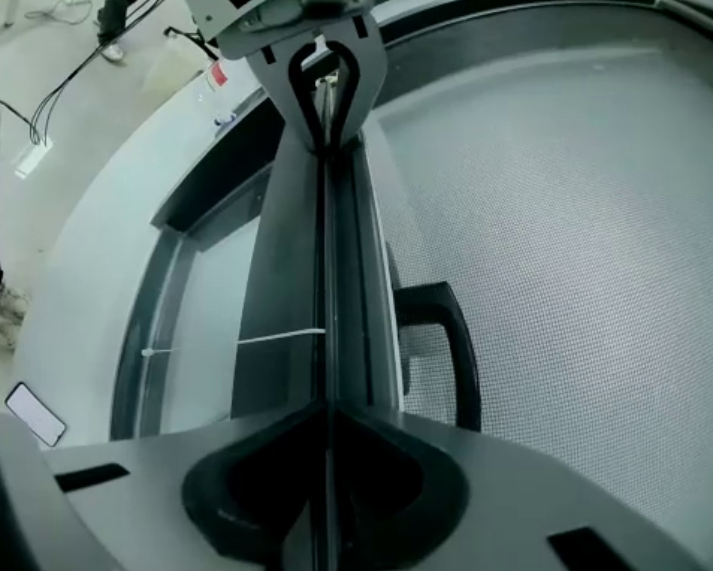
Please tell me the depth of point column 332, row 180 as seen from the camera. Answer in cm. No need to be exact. approximately 17 cm
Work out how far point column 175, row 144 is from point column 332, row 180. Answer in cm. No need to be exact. approximately 95 cm
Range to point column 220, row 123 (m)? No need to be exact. approximately 0.67 m
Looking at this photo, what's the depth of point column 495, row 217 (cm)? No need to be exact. approximately 19 cm
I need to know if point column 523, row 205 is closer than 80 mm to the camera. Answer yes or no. no
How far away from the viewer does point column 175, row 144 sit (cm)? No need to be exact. approximately 64 cm
